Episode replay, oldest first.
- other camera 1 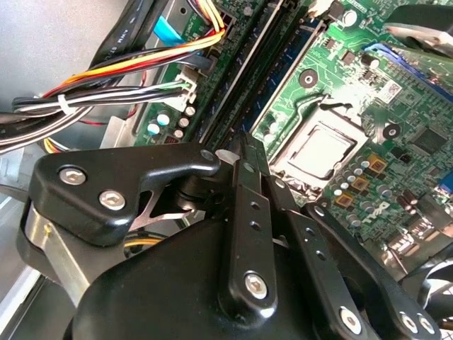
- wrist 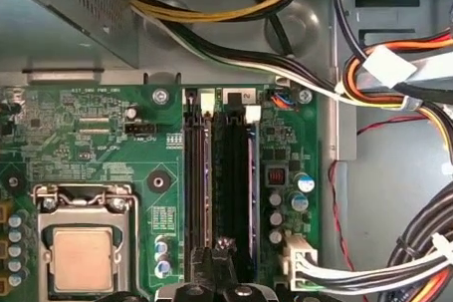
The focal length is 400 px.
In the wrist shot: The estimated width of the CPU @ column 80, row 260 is 3.0 cm.
